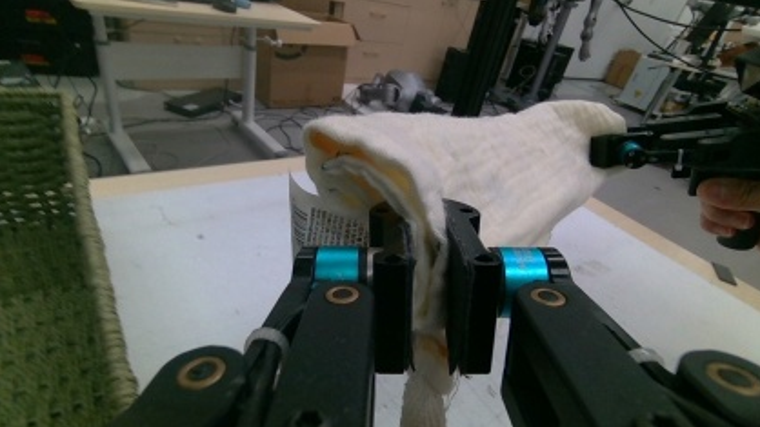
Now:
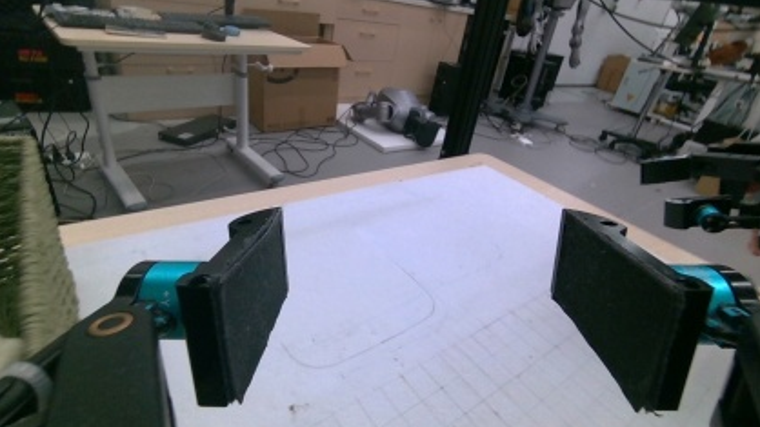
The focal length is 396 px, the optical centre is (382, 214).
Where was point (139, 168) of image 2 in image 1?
[144, 136]
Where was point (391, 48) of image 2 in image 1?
[401, 30]
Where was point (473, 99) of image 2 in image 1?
[479, 85]
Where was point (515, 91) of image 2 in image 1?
[522, 81]
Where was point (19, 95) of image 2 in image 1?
[25, 56]
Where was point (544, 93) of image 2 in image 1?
[551, 85]
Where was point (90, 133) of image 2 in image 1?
[97, 99]
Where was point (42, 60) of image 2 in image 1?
[51, 22]
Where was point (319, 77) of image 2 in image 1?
[327, 55]
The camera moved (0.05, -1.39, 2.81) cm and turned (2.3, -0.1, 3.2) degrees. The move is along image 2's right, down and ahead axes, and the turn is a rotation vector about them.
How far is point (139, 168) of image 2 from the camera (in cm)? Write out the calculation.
Same point in image 1: (144, 136)
Lens distortion: small
Without the rotation = (144, 136) rotated by (-2.3, 0.1, -3.2) degrees = (143, 166)
Shift in x = 143 - 139 = 4 px, too small to triangulate
Estimated depth ~ 183.1 cm
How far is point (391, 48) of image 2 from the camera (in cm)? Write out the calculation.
Same point in image 1: (401, 30)
Lens distortion: small
Without the rotation = (401, 30) rotated by (-2.3, 0.1, -3.2) degrees = (392, 48)
Shift in x = 392 - 391 = 1 px, too small to triangulate
Estimated depth ~ 312.4 cm
